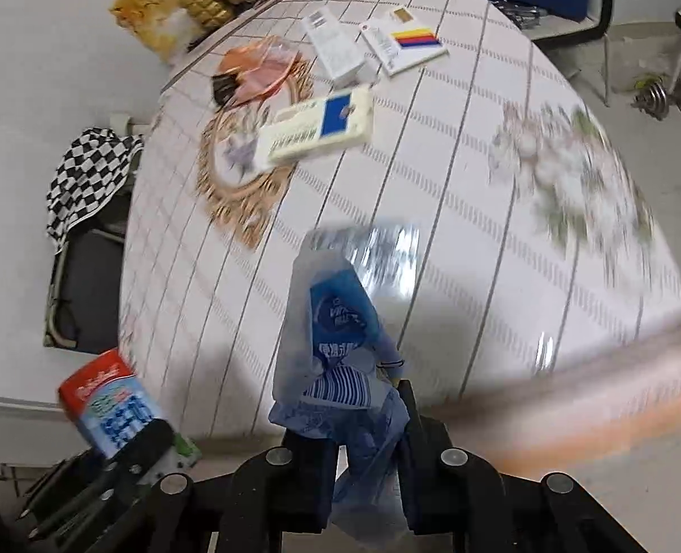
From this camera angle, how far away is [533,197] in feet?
0.756

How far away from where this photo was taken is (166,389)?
379 millimetres

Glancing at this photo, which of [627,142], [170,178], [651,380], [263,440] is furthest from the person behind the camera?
[627,142]

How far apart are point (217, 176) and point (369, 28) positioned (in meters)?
0.286

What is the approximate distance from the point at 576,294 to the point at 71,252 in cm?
126.6

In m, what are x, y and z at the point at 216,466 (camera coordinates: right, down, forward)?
(-0.133, 0.195, 0.310)

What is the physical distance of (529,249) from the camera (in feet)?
0.732

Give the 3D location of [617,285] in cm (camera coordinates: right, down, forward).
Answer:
(18.9, 0.2, 18.4)

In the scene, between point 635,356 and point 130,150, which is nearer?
point 635,356

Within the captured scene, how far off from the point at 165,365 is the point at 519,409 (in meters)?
0.391

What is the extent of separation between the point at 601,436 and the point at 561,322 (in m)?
0.086

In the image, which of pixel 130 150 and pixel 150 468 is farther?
pixel 130 150

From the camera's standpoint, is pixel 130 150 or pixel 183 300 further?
pixel 130 150

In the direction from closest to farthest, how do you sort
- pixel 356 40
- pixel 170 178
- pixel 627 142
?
pixel 356 40 < pixel 170 178 < pixel 627 142

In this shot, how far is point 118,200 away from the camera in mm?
1089

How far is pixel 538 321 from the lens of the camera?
0.208 m

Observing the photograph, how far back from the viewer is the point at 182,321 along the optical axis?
390mm

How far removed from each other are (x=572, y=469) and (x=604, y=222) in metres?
0.176

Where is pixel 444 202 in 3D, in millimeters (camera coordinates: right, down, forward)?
(82, -60, 267)

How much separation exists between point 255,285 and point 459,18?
39.3cm

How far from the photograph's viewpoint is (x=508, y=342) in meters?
0.215

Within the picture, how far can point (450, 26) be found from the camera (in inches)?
12.61

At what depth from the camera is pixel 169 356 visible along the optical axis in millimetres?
388
